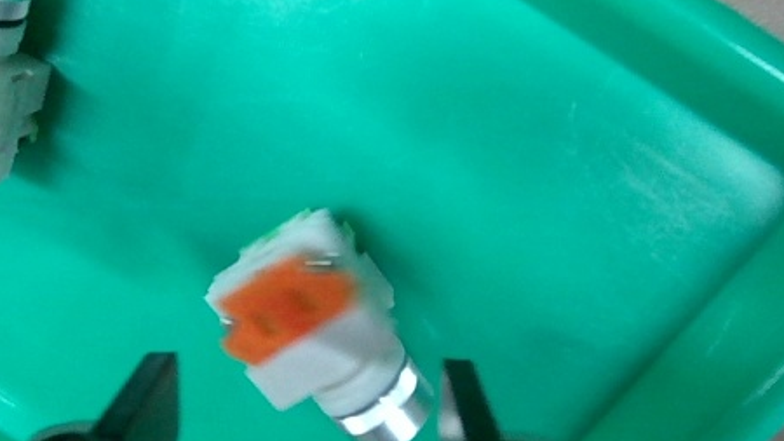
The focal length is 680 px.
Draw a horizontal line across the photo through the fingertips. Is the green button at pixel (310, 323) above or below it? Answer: above
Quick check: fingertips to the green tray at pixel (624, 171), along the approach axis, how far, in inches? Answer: 0.6 in
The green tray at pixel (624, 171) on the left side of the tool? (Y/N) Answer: N
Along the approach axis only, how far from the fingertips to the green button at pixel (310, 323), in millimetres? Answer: 6 mm
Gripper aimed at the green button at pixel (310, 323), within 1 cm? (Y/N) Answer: N
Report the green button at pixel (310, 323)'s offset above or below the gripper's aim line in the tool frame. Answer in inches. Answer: up: 0.8 in
